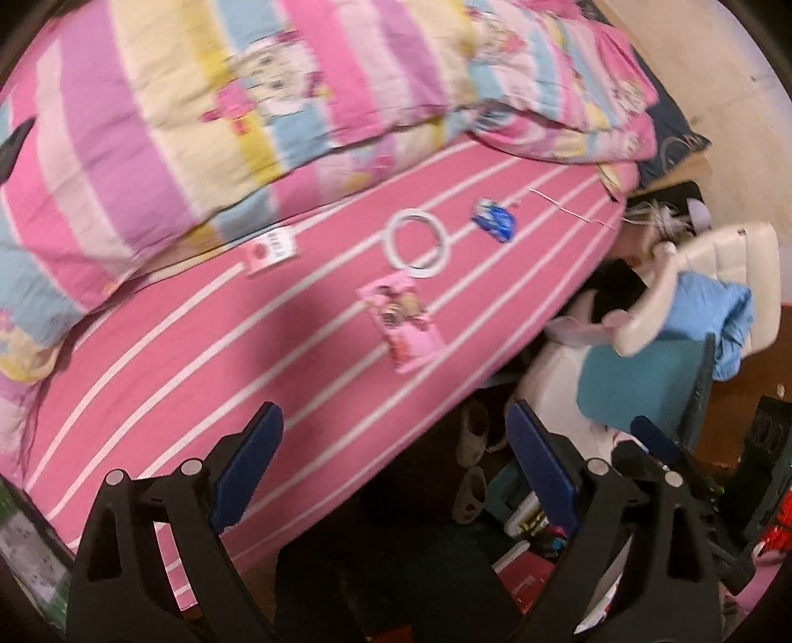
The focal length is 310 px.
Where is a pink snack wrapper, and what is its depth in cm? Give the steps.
Pixel: (404, 319)
Edges: (382, 278), (424, 362)
Apparent size = √((424 − 382)² + (362 − 278)²) = 94 px
Actual size ≈ 12.5 cm
Distance = focal length × actual size ÷ apparent size = 310 × 12.5 ÷ 94 = 41.2 cm
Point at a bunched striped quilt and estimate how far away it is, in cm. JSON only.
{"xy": [223, 99], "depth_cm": 20.1}
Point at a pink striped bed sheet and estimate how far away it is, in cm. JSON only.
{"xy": [198, 376], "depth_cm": 31.1}
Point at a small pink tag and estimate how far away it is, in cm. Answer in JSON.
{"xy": [270, 250], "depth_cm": 32.0}
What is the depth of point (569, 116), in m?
0.402
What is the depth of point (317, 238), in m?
0.378
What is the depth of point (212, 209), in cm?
25.0
